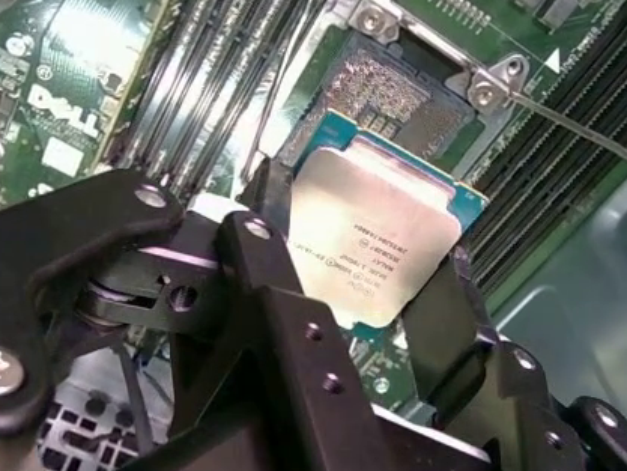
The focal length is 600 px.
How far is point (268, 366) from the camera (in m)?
0.080
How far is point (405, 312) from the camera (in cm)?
16.0
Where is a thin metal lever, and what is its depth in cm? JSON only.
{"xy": [578, 130], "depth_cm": 21.2}
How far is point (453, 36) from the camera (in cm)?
19.6
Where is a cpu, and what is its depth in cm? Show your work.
Location: (378, 237)
Edges: (292, 187), (433, 270)
Span in the image = √((433 − 292)² + (270 − 187)²) = 164 px
True span ≈ 4.2 cm
Distance from the camera = focal length × true span / span in the image = 600 × 4.2 / 164 = 15.4 cm
